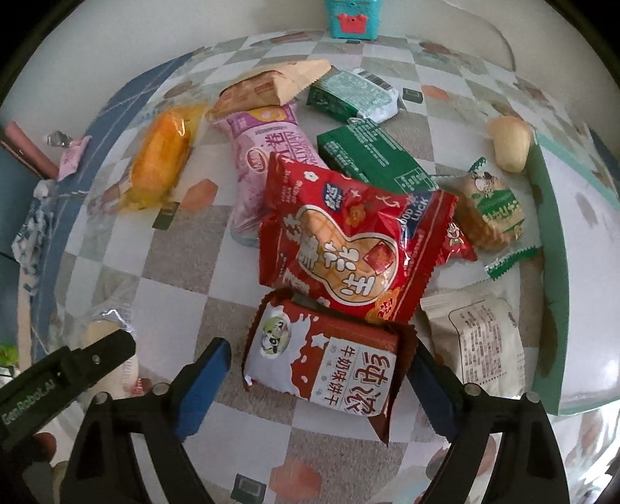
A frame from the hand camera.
Tell me which of the biscuit pack at (326, 361) and the spot at (111, 318) sits nearer to the lens.
Answer: The biscuit pack at (326, 361).
I need the depth offset of the spot at (187, 115) relative to the peanut bag at (357, 248), please. (Unit: m)
Answer: About 0.056 m.
What's the distance to the spot at (372, 249) from the camera position in m?
Answer: About 0.092 m.
